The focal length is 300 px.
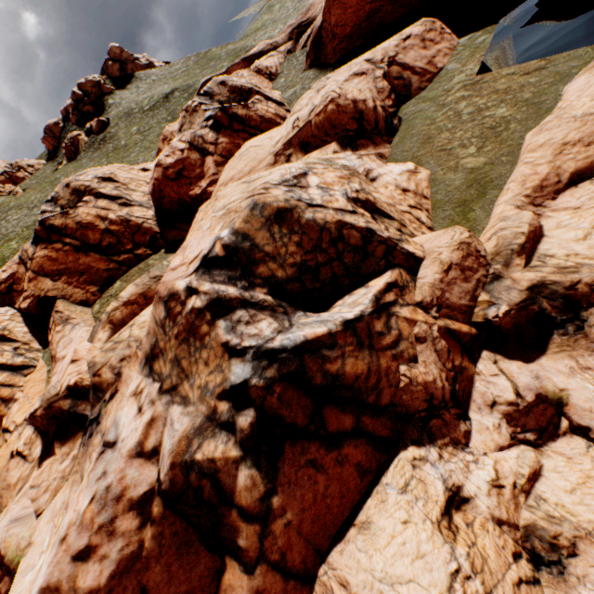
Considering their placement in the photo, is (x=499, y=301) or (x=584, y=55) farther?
(x=584, y=55)

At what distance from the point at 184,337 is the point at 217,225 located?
3.82m

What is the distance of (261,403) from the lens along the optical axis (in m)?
6.75

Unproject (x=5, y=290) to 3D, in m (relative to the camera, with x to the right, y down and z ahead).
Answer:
(-25.75, -0.53, 26.20)

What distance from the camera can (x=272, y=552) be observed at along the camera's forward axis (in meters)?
6.48

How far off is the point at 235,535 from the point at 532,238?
37.3 ft

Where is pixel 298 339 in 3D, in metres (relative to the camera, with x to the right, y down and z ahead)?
(0.03, 1.03, 7.21)

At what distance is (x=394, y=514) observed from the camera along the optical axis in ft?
20.9

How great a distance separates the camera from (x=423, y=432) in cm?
760

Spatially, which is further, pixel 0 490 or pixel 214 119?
pixel 214 119

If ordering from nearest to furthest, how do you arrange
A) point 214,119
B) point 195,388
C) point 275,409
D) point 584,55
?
1. point 275,409
2. point 195,388
3. point 584,55
4. point 214,119

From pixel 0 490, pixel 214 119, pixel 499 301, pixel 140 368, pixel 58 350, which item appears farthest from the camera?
pixel 214 119

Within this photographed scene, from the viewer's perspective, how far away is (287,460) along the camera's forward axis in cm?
682

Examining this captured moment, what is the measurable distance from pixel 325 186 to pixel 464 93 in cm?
1432

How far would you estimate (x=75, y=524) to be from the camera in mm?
6711

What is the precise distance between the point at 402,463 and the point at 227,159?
2442cm

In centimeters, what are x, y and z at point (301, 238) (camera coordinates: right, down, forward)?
(12, -175, 884)

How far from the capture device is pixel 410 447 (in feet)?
24.3

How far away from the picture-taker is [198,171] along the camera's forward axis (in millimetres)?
24500

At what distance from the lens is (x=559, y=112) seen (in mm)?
10547

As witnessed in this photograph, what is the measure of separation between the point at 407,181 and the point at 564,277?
8.46 metres

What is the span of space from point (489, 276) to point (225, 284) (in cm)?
797
